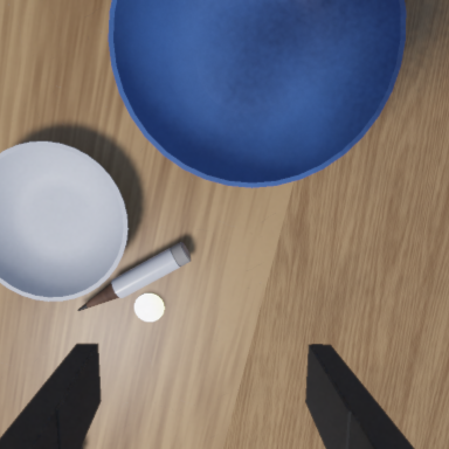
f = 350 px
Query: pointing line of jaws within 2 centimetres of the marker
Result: no
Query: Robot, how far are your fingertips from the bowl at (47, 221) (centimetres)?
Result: approx. 20.1 centimetres
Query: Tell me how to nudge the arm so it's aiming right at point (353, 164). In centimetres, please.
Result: right: 11.0 centimetres and up: 6.4 centimetres
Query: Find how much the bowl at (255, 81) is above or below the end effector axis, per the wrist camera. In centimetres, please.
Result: up: 12.1 centimetres
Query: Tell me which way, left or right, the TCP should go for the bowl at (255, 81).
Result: right
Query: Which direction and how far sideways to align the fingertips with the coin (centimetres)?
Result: left: 4.3 centimetres
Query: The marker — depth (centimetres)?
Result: approx. 25.5 centimetres
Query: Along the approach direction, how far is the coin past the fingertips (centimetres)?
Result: approx. 16.4 centimetres
